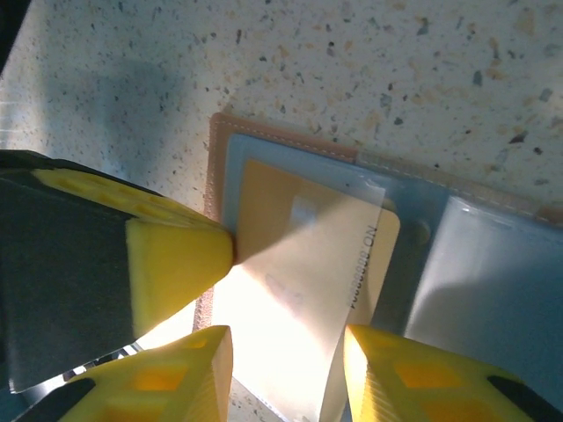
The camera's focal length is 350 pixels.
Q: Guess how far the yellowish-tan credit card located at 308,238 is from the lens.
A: about 10.1 cm
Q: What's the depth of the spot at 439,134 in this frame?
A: about 8.1 cm
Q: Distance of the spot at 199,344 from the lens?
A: about 7.9 cm
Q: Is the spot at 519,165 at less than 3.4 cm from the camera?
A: no
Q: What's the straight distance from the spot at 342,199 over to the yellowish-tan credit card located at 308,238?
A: about 1.7 cm
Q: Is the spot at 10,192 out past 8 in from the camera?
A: no
